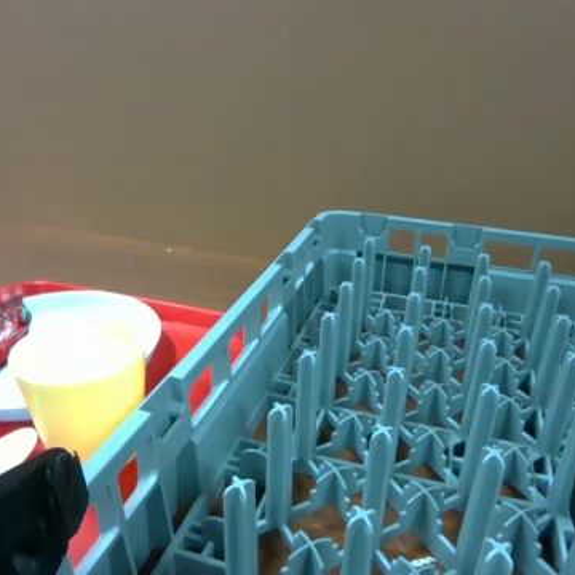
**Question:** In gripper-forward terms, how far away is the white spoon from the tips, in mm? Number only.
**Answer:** 177

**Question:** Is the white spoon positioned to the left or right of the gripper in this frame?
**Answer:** left

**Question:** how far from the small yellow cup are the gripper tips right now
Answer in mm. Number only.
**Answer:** 280

